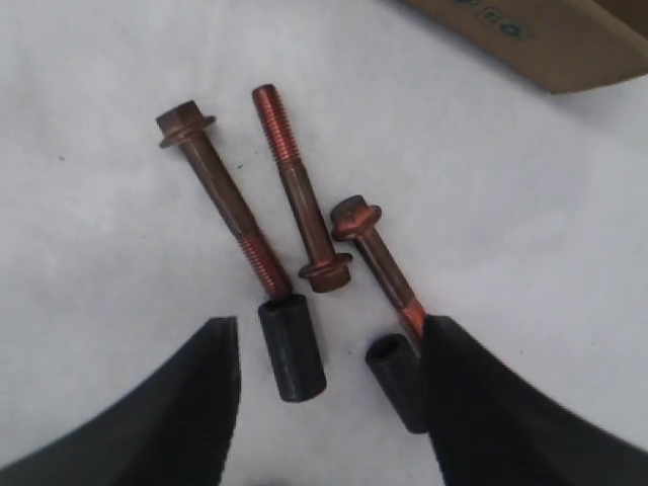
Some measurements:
### Can you estimate how wide the short black sleeve actually is? In cm, please. Answer in JSON.
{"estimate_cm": 1.7}

### Next: overall length of the short black sleeve. In cm, please. Answer in JSON.
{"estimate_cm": 3.7}

### Camera distance of the short black sleeve? In cm, please. Answer in JSON.
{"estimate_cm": 17.1}

